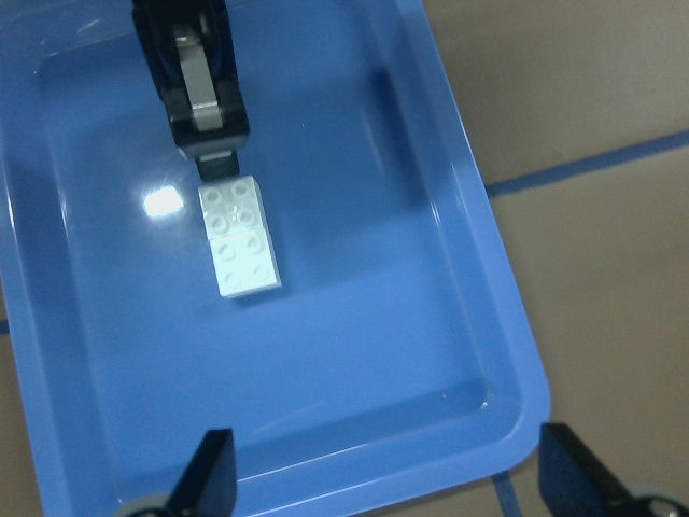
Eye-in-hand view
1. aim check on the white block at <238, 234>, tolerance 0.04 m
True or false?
false
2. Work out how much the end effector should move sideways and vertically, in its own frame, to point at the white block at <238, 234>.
left: 0.072 m / up: 0.058 m
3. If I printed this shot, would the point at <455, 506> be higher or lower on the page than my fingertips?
lower
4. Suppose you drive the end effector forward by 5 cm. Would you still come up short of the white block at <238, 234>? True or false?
true
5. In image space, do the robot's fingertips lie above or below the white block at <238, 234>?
below
